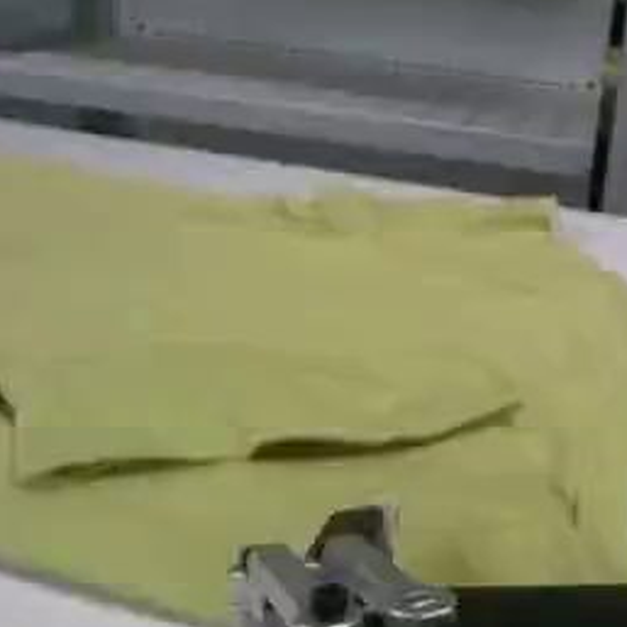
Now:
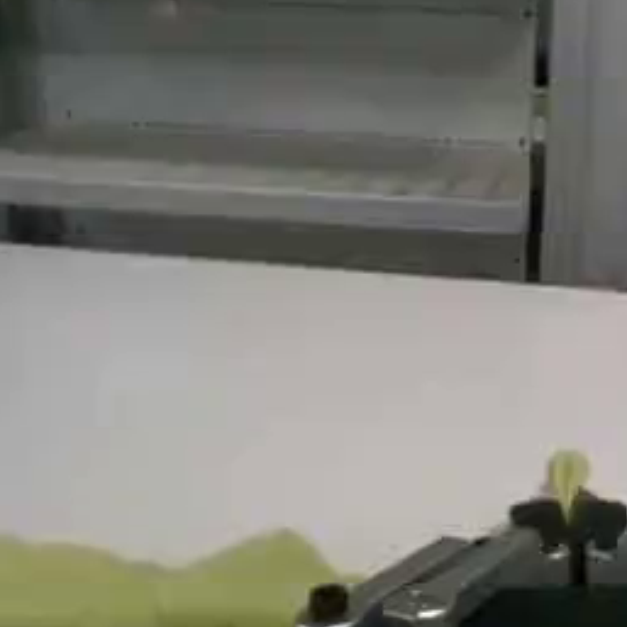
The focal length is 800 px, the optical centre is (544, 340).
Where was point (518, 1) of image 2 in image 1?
out of view
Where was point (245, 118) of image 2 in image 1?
[316, 41]
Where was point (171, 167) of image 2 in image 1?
[241, 82]
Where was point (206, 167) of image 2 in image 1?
[274, 85]
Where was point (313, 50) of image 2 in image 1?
out of view
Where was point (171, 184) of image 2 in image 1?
[240, 98]
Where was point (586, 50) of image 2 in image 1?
out of view
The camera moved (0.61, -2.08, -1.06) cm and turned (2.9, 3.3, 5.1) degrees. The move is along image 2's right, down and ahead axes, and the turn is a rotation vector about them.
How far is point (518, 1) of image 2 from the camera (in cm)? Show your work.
Same point in image 1: out of view, so can't triangulate
Depth ~ 123.0 cm
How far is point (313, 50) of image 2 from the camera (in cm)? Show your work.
Same point in image 1: out of view, so can't triangulate
Depth ~ 128.3 cm
